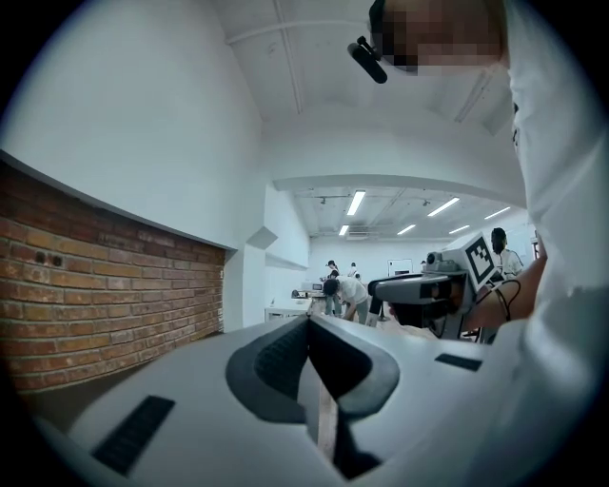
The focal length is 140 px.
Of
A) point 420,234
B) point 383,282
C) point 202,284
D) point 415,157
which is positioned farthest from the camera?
point 420,234

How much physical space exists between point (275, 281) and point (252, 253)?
1375 millimetres

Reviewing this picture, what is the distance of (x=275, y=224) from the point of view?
1.389m

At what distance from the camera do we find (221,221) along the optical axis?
0.915 meters

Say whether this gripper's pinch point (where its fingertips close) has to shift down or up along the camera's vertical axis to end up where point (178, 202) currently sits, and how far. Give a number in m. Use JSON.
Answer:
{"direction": "up", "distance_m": 0.260}

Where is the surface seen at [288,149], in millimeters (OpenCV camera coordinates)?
(-175, -1015, 1386)

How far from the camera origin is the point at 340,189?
311.9cm

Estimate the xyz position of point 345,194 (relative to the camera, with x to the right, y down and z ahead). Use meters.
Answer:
(0.985, -1.186, 3.293)

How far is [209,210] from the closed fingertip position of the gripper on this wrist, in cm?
95.2

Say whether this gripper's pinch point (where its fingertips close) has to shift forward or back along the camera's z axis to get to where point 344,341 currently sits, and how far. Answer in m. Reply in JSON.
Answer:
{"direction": "back", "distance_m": 0.042}

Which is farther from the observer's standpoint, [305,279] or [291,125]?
[305,279]

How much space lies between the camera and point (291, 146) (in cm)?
139.1

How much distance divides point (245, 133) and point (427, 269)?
164.1 centimetres

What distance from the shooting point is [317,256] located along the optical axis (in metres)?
4.977

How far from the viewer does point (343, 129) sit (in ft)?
4.454

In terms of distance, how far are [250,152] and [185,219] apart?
1.034m

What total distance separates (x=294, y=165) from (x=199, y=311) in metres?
1.499

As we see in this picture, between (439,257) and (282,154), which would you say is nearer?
(439,257)

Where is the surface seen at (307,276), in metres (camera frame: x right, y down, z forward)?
(0.098, 1.137, 4.899)

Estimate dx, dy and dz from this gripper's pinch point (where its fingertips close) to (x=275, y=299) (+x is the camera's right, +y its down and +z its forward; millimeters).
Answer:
(-499, 874, 2169)

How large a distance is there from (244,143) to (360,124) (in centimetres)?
133.0

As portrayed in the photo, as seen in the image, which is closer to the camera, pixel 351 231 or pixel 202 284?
pixel 202 284

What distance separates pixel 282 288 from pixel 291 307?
96.6 cm

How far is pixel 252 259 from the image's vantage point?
1244 millimetres

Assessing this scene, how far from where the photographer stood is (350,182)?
137.9cm

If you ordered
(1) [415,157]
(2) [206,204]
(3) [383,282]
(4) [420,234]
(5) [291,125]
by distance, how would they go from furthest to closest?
(4) [420,234], (5) [291,125], (1) [415,157], (2) [206,204], (3) [383,282]

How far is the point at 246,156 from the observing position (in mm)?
1209
